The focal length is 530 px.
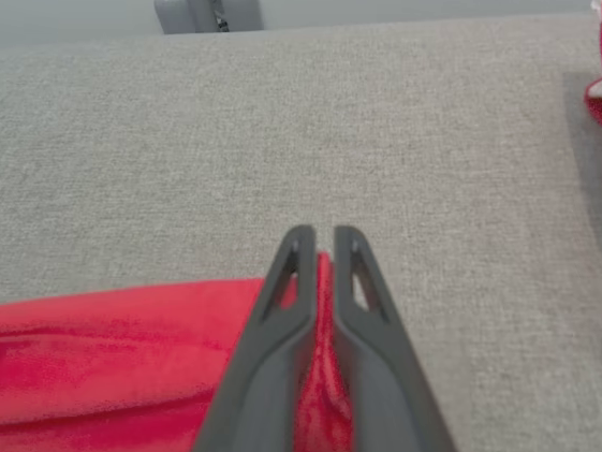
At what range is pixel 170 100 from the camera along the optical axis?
0.268 metres

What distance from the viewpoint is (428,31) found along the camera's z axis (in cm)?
29.2

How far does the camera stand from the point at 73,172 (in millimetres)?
238

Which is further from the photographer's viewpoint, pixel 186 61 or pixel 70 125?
pixel 186 61

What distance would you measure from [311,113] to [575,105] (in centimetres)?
12.0

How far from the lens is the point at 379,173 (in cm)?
21.3

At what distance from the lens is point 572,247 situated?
0.181m

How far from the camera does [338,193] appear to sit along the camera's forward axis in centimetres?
20.8

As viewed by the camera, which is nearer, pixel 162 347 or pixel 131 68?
pixel 162 347

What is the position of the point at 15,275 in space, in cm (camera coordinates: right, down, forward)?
(-10.7, 1.8, 20.4)

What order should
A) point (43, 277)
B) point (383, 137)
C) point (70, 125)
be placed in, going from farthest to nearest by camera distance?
1. point (70, 125)
2. point (383, 137)
3. point (43, 277)

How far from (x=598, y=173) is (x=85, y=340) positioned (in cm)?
19.6

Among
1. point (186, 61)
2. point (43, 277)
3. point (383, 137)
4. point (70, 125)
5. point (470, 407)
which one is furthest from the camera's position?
point (186, 61)

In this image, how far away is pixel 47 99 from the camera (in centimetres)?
28.4

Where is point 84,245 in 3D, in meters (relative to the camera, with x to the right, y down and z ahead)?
(-0.084, 0.007, 0.209)

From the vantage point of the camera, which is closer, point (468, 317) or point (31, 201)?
point (468, 317)

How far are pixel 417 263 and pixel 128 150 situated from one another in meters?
0.142

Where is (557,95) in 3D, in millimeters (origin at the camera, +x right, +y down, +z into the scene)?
(119, -61, 234)

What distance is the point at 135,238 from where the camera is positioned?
0.680 ft

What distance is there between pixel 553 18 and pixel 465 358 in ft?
0.750

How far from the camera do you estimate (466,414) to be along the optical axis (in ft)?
0.496

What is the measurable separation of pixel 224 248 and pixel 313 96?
0.320ft

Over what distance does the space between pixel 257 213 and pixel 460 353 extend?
93 mm
